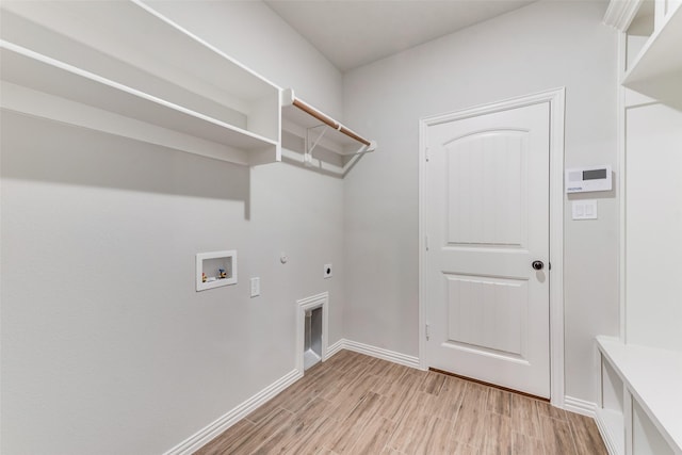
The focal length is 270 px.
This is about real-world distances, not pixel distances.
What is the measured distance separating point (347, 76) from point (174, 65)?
1758mm

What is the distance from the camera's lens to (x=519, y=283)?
1.90 metres

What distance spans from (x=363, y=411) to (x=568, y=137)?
221 centimetres

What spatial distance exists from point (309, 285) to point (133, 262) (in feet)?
4.18

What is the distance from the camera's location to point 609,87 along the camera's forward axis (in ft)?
5.38

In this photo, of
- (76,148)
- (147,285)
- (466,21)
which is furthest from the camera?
(466,21)

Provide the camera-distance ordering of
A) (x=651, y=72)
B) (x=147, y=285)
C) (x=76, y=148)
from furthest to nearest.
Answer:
1. (x=651, y=72)
2. (x=147, y=285)
3. (x=76, y=148)

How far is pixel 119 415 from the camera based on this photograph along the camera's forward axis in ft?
3.82

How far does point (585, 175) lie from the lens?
167 cm

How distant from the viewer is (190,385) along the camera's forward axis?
4.66 ft

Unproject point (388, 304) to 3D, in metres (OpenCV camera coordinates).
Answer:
(0.43, 0.69, 2.43)

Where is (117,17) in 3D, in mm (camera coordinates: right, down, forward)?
(-844, -793, 1017)

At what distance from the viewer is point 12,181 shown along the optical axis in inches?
35.8

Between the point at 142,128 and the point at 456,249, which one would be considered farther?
the point at 456,249

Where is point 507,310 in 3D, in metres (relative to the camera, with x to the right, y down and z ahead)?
(1.20, 0.60, 1.94)

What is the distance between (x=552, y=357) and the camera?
70.1 inches

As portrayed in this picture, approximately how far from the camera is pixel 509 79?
1924mm

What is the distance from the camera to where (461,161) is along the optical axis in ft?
6.86

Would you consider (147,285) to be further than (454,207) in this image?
No

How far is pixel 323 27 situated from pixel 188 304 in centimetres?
215

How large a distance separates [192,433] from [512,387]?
2.06 meters

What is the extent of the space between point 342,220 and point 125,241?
5.80ft

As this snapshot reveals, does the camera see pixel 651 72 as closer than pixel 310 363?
Yes
